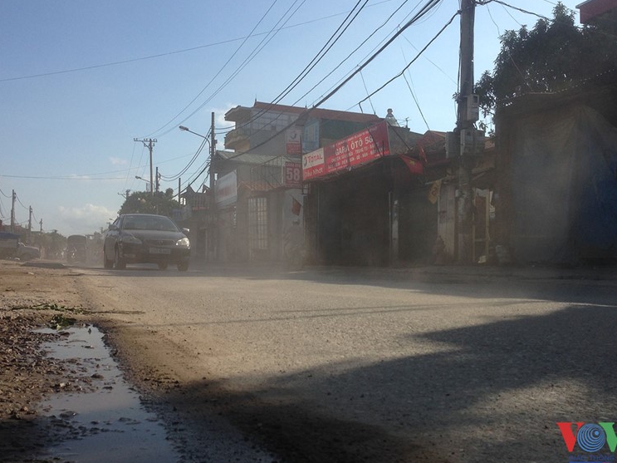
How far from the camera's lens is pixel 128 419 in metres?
2.88

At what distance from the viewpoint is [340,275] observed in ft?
54.4

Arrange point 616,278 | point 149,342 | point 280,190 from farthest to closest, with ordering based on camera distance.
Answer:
point 280,190
point 616,278
point 149,342

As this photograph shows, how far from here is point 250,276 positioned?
15.8m

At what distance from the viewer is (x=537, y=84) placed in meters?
21.0

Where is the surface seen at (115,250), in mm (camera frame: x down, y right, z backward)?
(526, -5302, -17173)

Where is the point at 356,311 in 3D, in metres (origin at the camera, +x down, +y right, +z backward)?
(0.86, 0.52, -6.71)

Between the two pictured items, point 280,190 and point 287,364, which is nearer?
point 287,364

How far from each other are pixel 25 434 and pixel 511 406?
2218 mm

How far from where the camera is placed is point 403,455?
2.35m

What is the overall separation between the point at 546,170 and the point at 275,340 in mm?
11052

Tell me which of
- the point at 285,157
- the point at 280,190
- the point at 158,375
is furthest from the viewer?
the point at 285,157

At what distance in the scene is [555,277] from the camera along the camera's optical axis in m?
11.7

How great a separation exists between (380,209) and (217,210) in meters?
23.4

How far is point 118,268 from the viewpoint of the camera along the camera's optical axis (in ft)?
57.0

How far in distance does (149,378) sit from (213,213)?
118ft

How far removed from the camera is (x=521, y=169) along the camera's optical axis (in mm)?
14908

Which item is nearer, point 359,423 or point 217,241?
point 359,423

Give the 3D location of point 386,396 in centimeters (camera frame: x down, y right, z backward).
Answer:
(86, 40, -320)

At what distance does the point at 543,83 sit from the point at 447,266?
341 inches

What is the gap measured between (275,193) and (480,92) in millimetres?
15409

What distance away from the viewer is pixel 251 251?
38.0 m

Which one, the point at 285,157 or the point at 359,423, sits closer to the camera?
the point at 359,423
